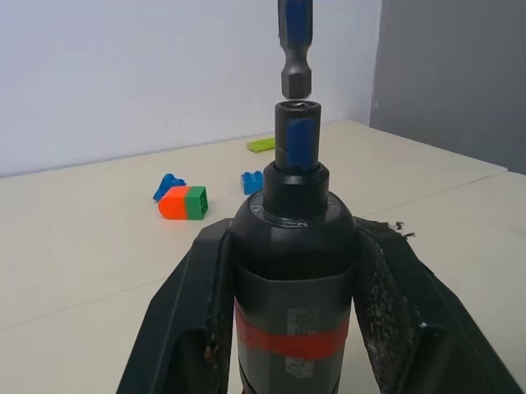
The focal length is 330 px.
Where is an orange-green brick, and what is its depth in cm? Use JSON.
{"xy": [184, 203], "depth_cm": 36.9}
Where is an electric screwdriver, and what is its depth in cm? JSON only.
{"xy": [293, 245], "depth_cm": 7.4}
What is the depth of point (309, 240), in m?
0.07
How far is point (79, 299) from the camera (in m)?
0.27
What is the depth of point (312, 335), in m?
0.08
